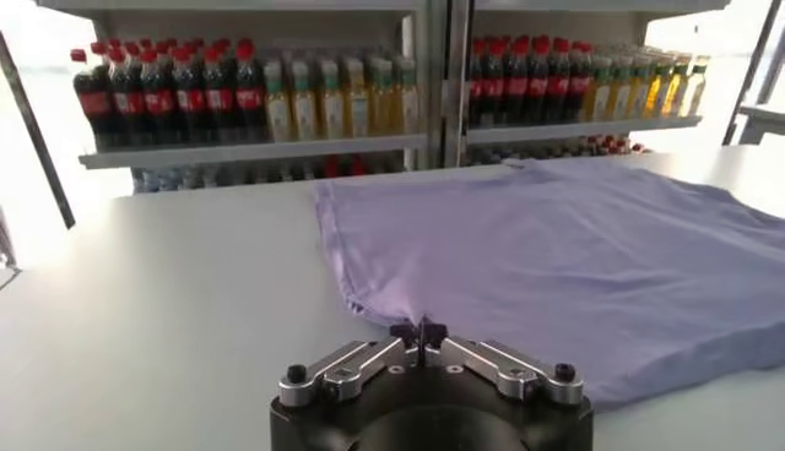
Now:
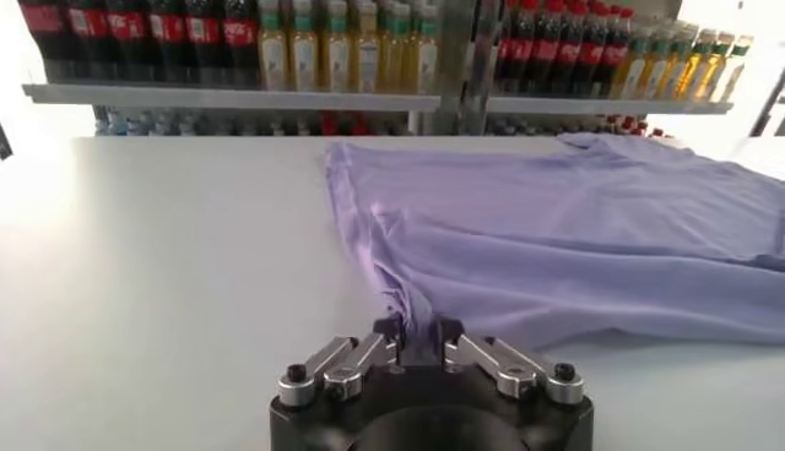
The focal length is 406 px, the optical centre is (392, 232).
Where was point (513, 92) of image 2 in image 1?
[490, 124]
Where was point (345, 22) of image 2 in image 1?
[337, 81]
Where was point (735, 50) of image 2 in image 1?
[695, 69]
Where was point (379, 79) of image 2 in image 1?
[370, 124]
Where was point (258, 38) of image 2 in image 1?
[265, 101]
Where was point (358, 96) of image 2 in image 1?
[353, 140]
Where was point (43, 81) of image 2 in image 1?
[94, 152]
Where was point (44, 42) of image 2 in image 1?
[95, 121]
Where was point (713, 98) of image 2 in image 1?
[681, 113]
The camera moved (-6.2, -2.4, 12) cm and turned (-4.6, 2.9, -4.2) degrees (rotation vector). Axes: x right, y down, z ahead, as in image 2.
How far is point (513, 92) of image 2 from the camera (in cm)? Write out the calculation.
In image 1: (490, 124)
Lens distortion: small
Without the rotation = (490, 124) rotated by (4.6, -2.9, 4.2) degrees = (480, 97)
Parallax in x = 480 − 513 = -33 px
Pixels from centre = 480 − 392 = 88 px
Depth = (focal length × move right − pixels from centre × move ahead) ÷ parallax = (406 × (-6.2) − 88 × 12) ÷ (-33) = (-2517.2 − 1056) ÷ (-33) = -3573.2 ÷ (-33) = 108.3 cm
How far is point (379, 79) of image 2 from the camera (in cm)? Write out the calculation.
In image 1: (370, 124)
Lens distortion: small
Without the rotation = (370, 124) rotated by (4.6, -2.9, 4.2) degrees = (358, 86)
Parallax in x = 358 − 379 = -21 px
Pixels from centre = 358 − 392 = -34 px
Depth = (focal length × move right − pixels from centre × move ahead) ÷ parallax = (406 × (-6.2) − (-34) × 12) ÷ (-21) = (-2517.2 − (-408)) ÷ (-21) = -2109.2 ÷ (-21) = 100.4 cm
